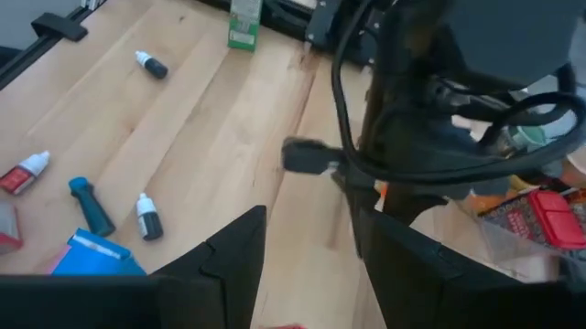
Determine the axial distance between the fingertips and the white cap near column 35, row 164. 6.8 inches.
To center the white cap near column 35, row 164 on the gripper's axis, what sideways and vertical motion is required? 10.3 inches left, 1.7 inches down.
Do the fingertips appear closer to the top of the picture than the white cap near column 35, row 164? No.
